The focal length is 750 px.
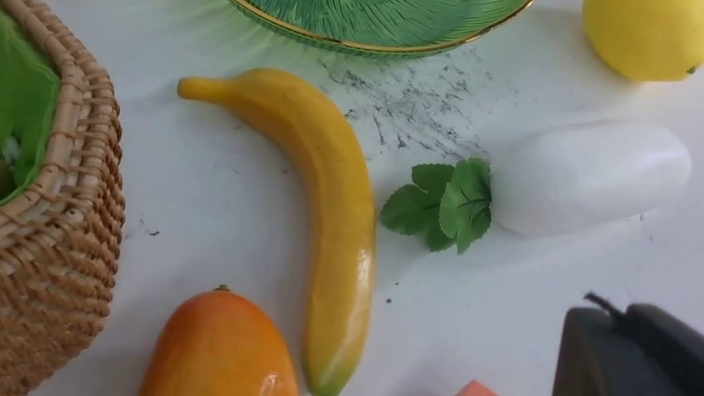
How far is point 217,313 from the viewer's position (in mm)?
299

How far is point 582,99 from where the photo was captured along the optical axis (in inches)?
19.76

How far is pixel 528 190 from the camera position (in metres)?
0.395

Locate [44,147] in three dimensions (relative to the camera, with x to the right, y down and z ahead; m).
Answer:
(-0.103, -0.017, 0.251)

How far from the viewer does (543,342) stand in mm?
401

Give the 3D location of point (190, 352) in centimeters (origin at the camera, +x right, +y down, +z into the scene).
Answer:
(-6.2, 5.9, 28.8)

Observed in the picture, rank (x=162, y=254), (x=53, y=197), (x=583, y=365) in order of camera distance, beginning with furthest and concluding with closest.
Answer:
(x=162, y=254), (x=53, y=197), (x=583, y=365)

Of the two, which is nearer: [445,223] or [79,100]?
[79,100]

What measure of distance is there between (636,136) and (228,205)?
0.741 ft

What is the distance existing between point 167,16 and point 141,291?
181 millimetres

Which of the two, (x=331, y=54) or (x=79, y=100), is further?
(x=331, y=54)

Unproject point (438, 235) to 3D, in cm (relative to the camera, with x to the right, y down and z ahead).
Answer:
(4.5, 1.9, 39.5)

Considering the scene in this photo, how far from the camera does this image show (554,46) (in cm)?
52.2

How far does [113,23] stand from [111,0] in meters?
0.018

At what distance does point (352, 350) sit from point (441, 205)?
8.7cm

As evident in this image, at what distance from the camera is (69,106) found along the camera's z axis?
256 millimetres

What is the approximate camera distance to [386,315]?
0.387 meters

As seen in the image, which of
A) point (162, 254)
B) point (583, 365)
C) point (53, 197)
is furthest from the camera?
point (162, 254)

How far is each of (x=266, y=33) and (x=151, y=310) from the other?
0.191 meters

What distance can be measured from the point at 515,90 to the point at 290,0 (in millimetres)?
157

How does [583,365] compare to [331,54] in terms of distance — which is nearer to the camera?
[583,365]

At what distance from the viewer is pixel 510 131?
1.552ft

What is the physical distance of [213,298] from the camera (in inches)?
12.06
